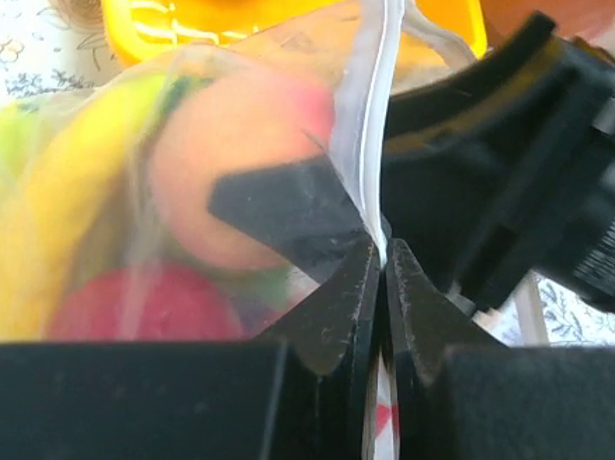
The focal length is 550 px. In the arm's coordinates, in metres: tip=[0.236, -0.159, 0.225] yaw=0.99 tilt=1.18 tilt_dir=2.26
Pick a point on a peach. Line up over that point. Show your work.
Peach: at (260, 118)
Spot straight below the gripper: (172, 273)
Offset right in the picture ≈ -0.022 m (as if seen from straight overhead; perspective puts the point's pixel right of the landing spot)
Offset up in the picture ≈ 0.041 m
Picture right, in the arm's axes = (cos(yaw), sin(yaw)) = (cos(0.99), sin(0.99)) = (0.549, 0.836)
Picture up, in the arm's axes = (-sin(yaw), cos(yaw)) = (-0.836, 0.549)
Move = offset right · picture right + offset up · picture up = -0.022 · (0.549, 0.836) + 0.041 · (-0.836, 0.549) = (-0.046, 0.004) m
New position = tip + move = (0.236, -0.159) + (-0.046, 0.004) = (0.190, -0.155) m
Length of the move = √((-0.046)² + 0.004²) = 0.046 m
Lined up already (within 0.02 m)? 0.046 ≥ 0.02, so no
